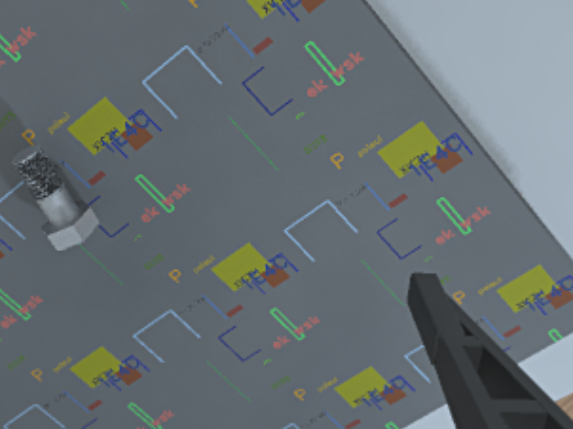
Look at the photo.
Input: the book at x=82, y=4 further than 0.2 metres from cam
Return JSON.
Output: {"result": false}
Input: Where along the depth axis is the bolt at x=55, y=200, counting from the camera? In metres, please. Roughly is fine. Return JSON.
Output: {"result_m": 0.18}
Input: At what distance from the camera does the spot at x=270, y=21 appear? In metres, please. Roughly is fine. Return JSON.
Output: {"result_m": 0.17}
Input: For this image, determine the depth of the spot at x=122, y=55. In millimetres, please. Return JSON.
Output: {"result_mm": 171}
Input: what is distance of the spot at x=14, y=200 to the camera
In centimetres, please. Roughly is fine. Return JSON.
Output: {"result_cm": 19}
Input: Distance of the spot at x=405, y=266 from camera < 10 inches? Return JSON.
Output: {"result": true}
